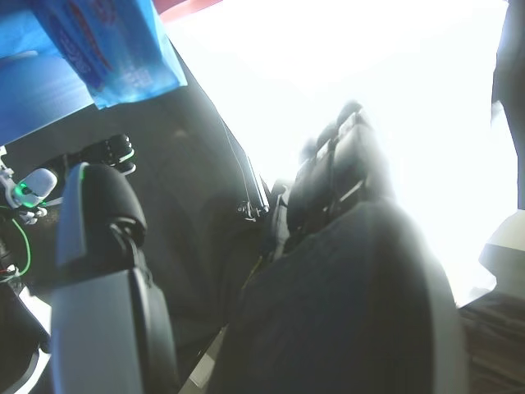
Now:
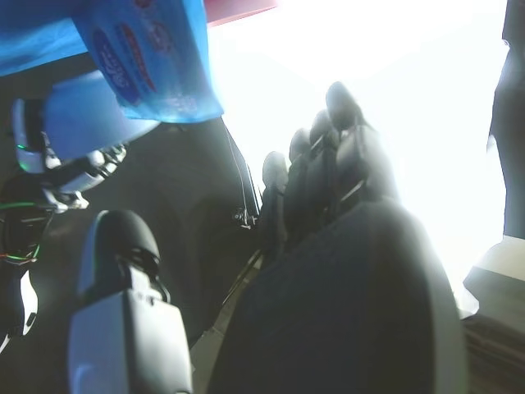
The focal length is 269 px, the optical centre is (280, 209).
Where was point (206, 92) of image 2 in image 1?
[158, 61]
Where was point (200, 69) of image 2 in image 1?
[148, 36]
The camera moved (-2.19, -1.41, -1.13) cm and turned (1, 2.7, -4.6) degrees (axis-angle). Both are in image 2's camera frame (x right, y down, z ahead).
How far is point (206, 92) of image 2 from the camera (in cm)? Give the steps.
Match in image 1: (158, 61)
Lens distortion: small
With the camera's turn undone = (158, 61) rotated by (-1, -2.7, 4.6) degrees = (156, 54)
Parallax in x = 156 − 206 = -50 px
Pixels from centre = 156 − 280 = -124 px
Depth = (focal length × move right − pixels from centre × move ahead) / parallax = (269 × (-2.19) − (-124) × (-1.13)) / (-50) = (-589.11 − 140.12) / (-50) = -729.23 / (-50) = 14.6 cm
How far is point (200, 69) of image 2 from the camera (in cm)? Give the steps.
Match in image 1: (148, 36)
Lens distortion: small
With the camera's turn undone = (148, 36) rotated by (-1, -2.7, 4.6) degrees = (148, 28)
Parallax in x = 148 − 200 = -52 px
Pixels from centre = 148 − 280 = -132 px
Depth = (focal length × move right − pixels from centre × move ahead) / parallax = (269 × (-2.19) − (-132) × (-1.13)) / (-52) = (-589.11 − 149.16) / (-52) = -738.27 / (-52) = 14.2 cm
